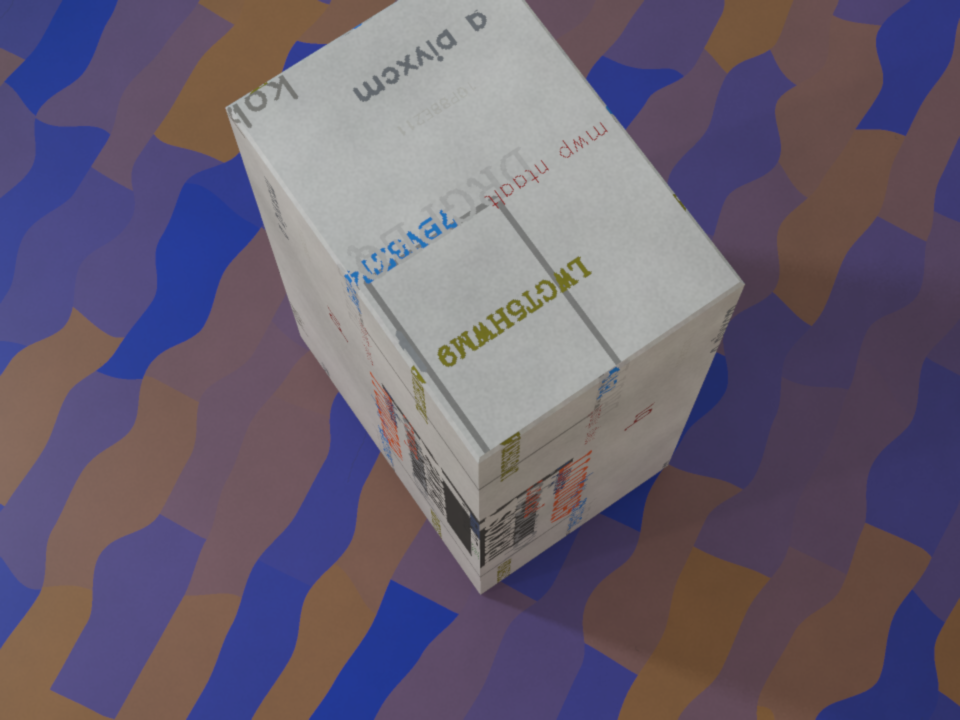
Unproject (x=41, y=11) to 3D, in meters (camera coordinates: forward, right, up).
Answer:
(0.541, -0.132, 0.105)

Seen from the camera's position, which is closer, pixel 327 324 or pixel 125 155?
pixel 327 324

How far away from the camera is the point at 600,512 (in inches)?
19.56

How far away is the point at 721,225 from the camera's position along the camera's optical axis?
521 millimetres

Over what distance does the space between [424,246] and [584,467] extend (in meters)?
0.09

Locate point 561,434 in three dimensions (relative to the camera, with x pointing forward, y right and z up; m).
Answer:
(0.366, 0.017, -0.015)

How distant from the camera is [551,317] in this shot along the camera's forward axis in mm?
348

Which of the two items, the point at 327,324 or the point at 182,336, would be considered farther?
the point at 182,336

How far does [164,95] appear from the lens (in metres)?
0.53

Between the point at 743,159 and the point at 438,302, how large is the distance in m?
0.20

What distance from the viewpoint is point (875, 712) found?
48.1 cm

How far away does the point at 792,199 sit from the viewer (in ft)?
1.72

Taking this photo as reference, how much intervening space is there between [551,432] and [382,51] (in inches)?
3.34

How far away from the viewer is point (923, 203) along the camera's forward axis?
0.52 m

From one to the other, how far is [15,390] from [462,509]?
163 millimetres

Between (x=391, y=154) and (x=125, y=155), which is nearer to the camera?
(x=391, y=154)

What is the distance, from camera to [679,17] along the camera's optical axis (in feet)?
1.77
